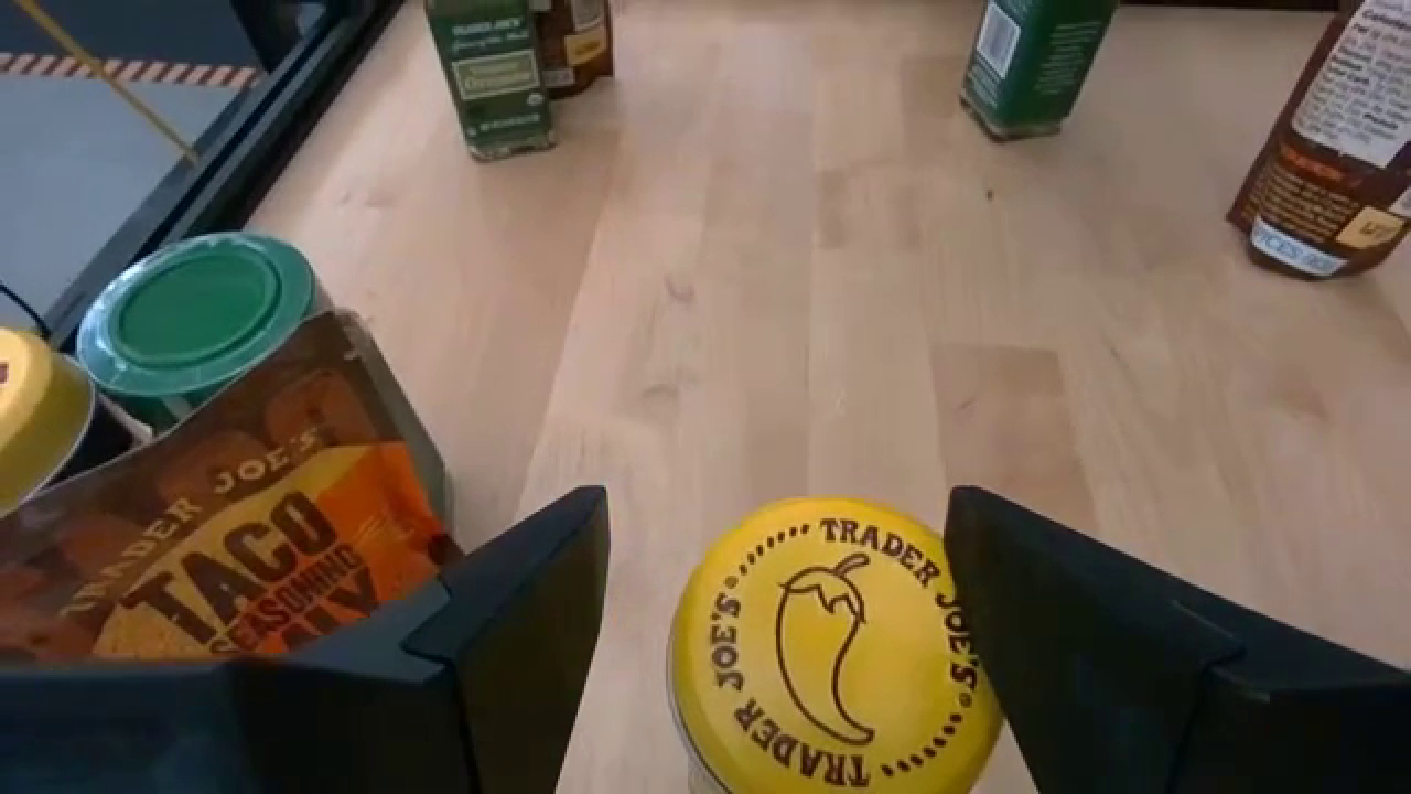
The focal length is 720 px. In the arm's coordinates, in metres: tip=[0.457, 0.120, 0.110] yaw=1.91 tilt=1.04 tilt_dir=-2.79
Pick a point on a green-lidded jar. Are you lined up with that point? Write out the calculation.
Green-lidded jar: pixel (199, 320)
Spot straight below the gripper: (776, 535)
Error right in the picture ≈ -0.113 m
Error up in the picture ≈ 0.047 m
Picture right, in the arm's axes = (cos(yaw), sin(yaw)) = (cos(1.91), sin(1.91)) = (-0.333, 0.943)
Picture up, in the arm's axes = (-sin(yaw), cos(yaw)) = (-0.943, -0.333)
Move = error right * picture right + error up * picture up = -0.113 * (-0.333, 0.943) + 0.047 * (-0.943, -0.333) = (-0.007, -0.122) m
Goal = tip + move = (0.457, 0.120) + (-0.007, -0.122) = (0.450, -0.002) m
Length of the move = sqrt((-0.007)^2 + (-0.122)^2) = 0.122 m
Lined up (within 0.02 m)? 0.122 >= 0.02, so no
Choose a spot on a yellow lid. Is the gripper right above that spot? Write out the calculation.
Yellow lid: pixel (834, 649)
Spot straight below the gripper: (776, 535)
Error right in the picture ≈ 0.007 m
Error up in the picture ≈ -0.017 m
Picture right, in the arm's axes = (cos(yaw), sin(yaw)) = (cos(1.91), sin(1.91)) = (-0.333, 0.943)
Picture up, in the arm's axes = (-sin(yaw), cos(yaw)) = (-0.943, -0.333)
Move = error right * picture right + error up * picture up = 0.007 * (-0.333, 0.943) + (-0.017) * (-0.943, -0.333) = (0.014, 0.012) m
Goal = tip + move = (0.457, 0.120) + (0.014, 0.012) = (0.471, 0.132) m
Length of the move = sqrt(0.014^2 + 0.012^2) = 0.018 m
Lined up (within 0.02 m)? 0.018 < 0.02, so yes
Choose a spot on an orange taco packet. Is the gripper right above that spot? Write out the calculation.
Orange taco packet: pixel (221, 550)
Spot straight below the gripper: (776, 535)
Error right in the picture ≈ -0.105 m
Error up in the picture ≈ 0.009 m, after correcting for the viewing angle (in raw pixels, the point is below the landing spot)
Picture right, in the arm's axes = (cos(yaw), sin(yaw)) = (cos(1.91), sin(1.91)) = (-0.333, 0.943)
Picture up, in the arm's axes = (-sin(yaw), cos(yaw)) = (-0.943, -0.333)
Move = error right * picture right + error up * picture up = -0.105 * (-0.333, 0.943) + 0.009 * (-0.943, -0.333) = (0.026, -0.102) m
Goal = tip + move = (0.457, 0.120) + (0.026, -0.102) = (0.483, 0.018) m
Length of the move = sqrt(0.026^2 + (-0.102)^2) = 0.105 m
Lined up (within 0.02 m)? 0.105 >= 0.02, so no
